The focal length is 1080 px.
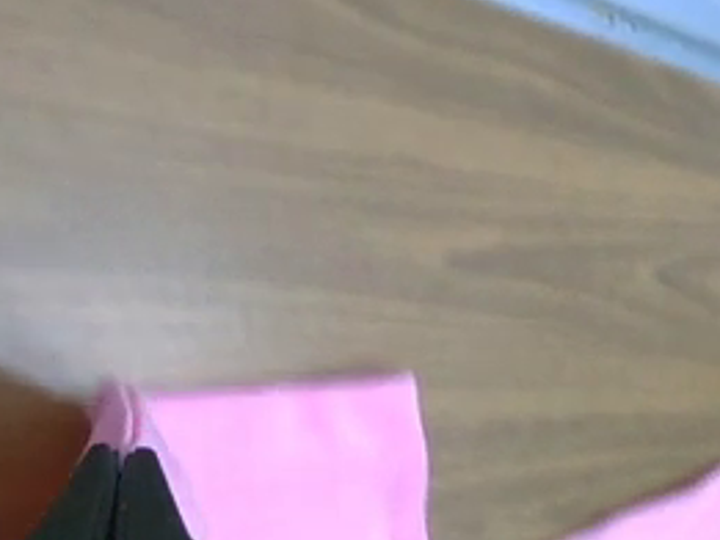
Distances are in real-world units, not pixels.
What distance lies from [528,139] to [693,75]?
0.087 metres

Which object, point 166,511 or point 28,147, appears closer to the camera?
point 166,511

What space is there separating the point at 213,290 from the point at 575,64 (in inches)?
5.69

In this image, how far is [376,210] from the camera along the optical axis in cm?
27.5

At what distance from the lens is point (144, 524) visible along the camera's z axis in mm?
108

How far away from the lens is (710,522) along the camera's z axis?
396 millimetres

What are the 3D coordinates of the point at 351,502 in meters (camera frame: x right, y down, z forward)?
(-0.002, 0.058, 0.271)

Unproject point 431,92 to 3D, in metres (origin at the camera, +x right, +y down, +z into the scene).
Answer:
(0.017, -0.045, 0.288)

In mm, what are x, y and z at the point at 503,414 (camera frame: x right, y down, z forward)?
(39, 41, 314)

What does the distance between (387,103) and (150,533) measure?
0.187 metres

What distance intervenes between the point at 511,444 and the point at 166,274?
5.11 inches

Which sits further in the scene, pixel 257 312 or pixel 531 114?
pixel 531 114

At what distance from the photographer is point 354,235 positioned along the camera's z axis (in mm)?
270

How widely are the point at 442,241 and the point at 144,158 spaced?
0.314 ft

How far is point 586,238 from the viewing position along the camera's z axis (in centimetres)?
33.8

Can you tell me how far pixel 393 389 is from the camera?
0.280 m

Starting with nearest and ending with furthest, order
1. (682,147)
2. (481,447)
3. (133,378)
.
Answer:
(133,378), (481,447), (682,147)

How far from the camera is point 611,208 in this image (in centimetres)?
34.6

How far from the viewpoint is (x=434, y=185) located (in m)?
0.290

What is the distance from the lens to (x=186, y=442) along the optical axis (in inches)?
9.23

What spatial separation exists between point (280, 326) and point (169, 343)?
1.24 inches

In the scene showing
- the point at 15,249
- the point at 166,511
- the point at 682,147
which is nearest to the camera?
the point at 166,511

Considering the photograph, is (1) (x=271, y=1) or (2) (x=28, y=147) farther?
(1) (x=271, y=1)
